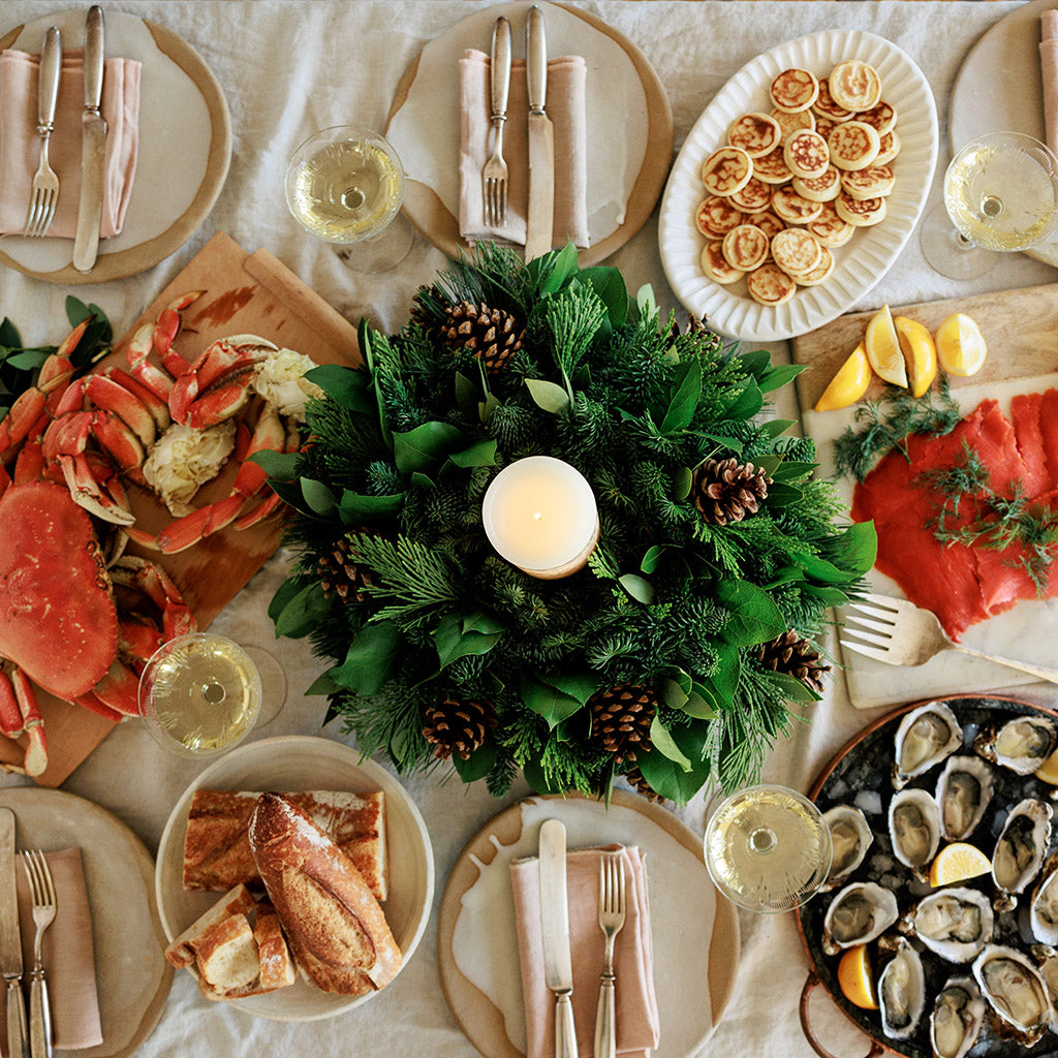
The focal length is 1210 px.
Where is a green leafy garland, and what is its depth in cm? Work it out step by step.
Pixel: (638, 566)
Opposite edges: (308, 427), (816, 693)
Size in the image = √((816 − 308)² + (693 − 427)²) = 573 px
Actual size ≈ 40.4 cm
Depth = focal length × actual size / size in the image = 1210 × 40.4 / 573 = 85.3 cm
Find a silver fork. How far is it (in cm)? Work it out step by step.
Pixel: (498, 120)
Opposite edges: (494, 225), (500, 16)
Size in the image = √((500 − 494)² + (225 − 16)²) = 209 px
Actual size ≈ 19.0 cm
Depth = focal length × actual size / size in the image = 1210 × 19.0 / 209 = 110.0 cm
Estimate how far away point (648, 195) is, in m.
1.11
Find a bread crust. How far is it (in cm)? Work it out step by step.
Pixel: (320, 900)
Opposite edges: (259, 797), (371, 987)
Size in the image = √((371 − 259)² + (987 − 797)²) = 221 px
Actual size ≈ 18.6 cm
Depth = focal length × actual size / size in the image = 1210 × 18.6 / 221 = 101.8 cm
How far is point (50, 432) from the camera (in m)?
1.09
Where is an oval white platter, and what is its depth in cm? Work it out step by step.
Pixel: (848, 256)
Opposite edges: (709, 321), (899, 49)
Size in the image = √((899 − 709)² + (321 − 49)²) = 332 px
Actual size ≈ 30.1 cm
Depth = focal length × actual size / size in the image = 1210 × 30.1 / 332 = 109.7 cm
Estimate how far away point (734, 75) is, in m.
1.11
